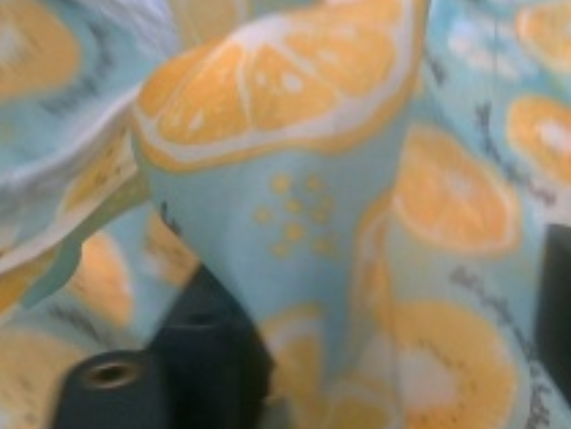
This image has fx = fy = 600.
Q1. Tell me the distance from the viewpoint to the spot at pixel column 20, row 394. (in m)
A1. About 0.147 m from the camera.

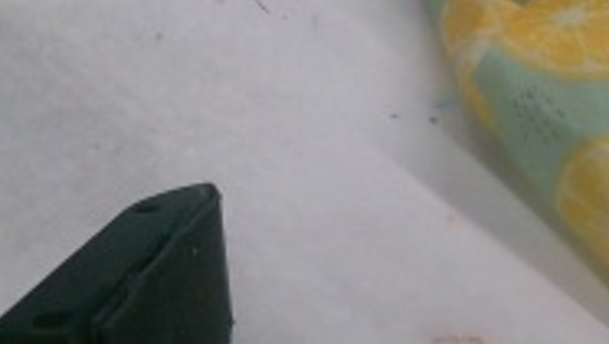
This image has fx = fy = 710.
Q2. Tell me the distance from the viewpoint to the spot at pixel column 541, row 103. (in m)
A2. About 0.197 m from the camera.

